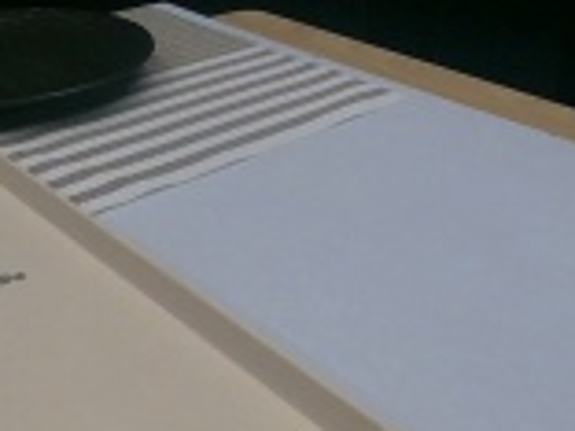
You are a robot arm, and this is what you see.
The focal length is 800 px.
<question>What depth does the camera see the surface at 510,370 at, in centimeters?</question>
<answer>The depth is 29.0 centimeters.</answer>
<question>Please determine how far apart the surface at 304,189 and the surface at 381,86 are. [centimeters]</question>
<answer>Around 15.6 centimeters, point to point.</answer>
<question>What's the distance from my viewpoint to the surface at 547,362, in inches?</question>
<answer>11.6 inches.</answer>
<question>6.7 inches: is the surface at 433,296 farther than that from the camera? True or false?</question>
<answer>true</answer>
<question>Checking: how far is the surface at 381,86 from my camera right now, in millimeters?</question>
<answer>Approximately 542 millimeters.</answer>
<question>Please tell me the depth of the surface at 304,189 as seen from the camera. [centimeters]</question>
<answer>Looks like 41.4 centimeters.</answer>
